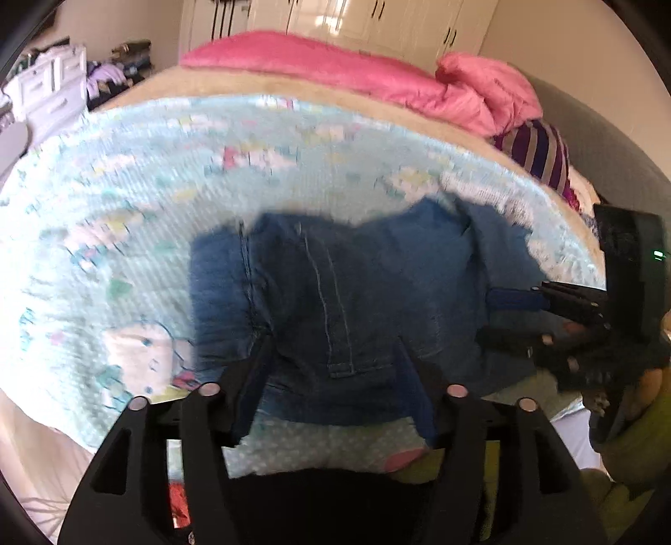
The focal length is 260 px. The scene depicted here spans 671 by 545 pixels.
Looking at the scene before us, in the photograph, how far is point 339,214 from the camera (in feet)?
0.884

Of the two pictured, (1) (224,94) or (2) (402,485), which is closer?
(2) (402,485)

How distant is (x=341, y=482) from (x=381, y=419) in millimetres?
49

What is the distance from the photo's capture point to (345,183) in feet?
1.021

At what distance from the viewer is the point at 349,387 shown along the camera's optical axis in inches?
5.19

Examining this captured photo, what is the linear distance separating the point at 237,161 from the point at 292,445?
0.312m

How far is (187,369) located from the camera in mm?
137

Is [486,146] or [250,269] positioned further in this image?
[486,146]

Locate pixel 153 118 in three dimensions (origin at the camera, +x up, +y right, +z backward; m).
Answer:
(0.310, -0.355, -0.343)

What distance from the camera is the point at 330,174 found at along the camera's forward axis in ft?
1.041

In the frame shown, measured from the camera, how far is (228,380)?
0.078 m

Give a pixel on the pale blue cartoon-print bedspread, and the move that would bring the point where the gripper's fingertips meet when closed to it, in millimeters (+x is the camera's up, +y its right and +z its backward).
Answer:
(126, 218), offset (93, -211, -65)

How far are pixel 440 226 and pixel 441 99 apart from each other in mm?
758

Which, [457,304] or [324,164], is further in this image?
[324,164]

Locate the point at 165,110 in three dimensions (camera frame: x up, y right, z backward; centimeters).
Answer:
(35.4, -35.6, -37.5)

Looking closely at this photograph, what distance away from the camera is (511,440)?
50mm

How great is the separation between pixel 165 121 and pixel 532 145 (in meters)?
1.234

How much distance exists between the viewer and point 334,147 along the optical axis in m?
0.373
